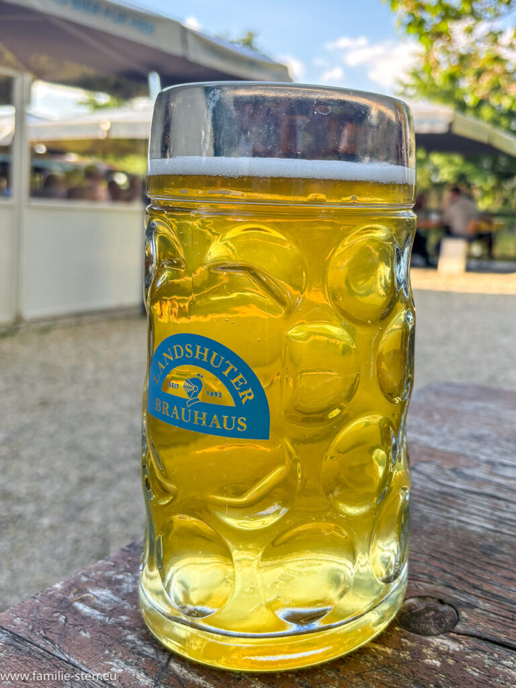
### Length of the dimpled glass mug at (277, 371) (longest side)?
approximately 7.9 in

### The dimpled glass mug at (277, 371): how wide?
approximately 3.5 in

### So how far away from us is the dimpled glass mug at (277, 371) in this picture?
approximately 14.0 in

